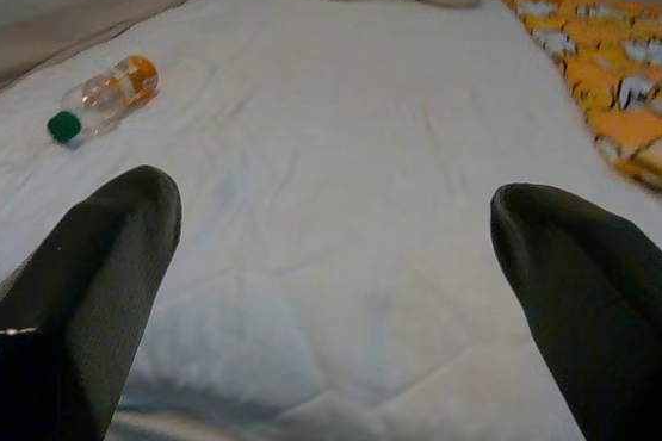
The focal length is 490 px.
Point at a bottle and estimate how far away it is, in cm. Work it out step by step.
Location: (94, 106)
Edges: (91, 79), (116, 125)
Size in the image = sqrt((116 - 91)^2 + (125 - 79)^2) = 52 px
Physical size: about 6.3 cm
Depth = focal length * physical size / size in the image = 490 * 6.3 / 52 = 59.4 cm
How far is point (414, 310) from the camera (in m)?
0.366
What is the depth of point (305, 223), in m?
0.439
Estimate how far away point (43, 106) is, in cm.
61.6
